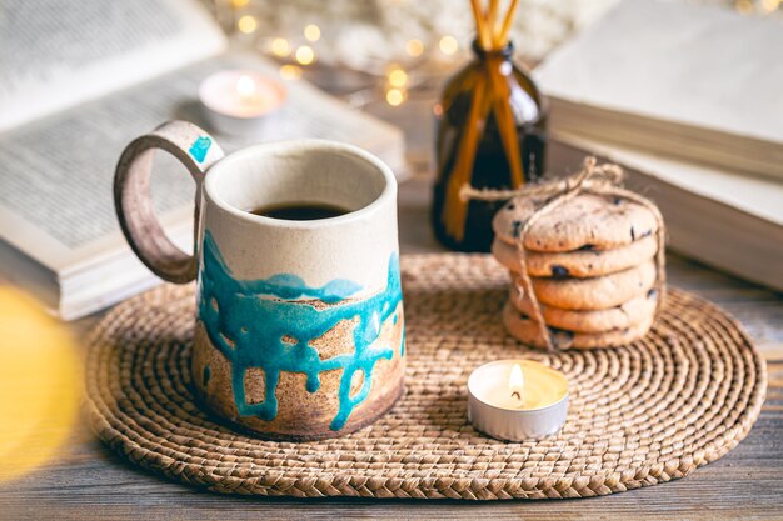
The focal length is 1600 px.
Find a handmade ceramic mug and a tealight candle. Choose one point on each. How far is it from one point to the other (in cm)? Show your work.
Handmade ceramic mug: pixel (282, 279), depth ≈ 59.1 cm
Tealight candle: pixel (517, 400), depth ≈ 63.5 cm
Gap across the image ≈ 10.2 cm
Depth gap = 63.5 − 59.1 = 4.4 cm
Distance = √(gap across the image² + depth gap²) = √(10.2² + 4.4²) = 11.1 cm
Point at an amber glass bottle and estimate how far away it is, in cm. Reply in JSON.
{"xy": [484, 144], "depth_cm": 74.5}
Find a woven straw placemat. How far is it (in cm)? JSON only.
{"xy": [432, 429], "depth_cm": 63.0}
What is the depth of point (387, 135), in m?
0.81
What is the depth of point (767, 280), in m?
0.73
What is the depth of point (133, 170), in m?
0.64
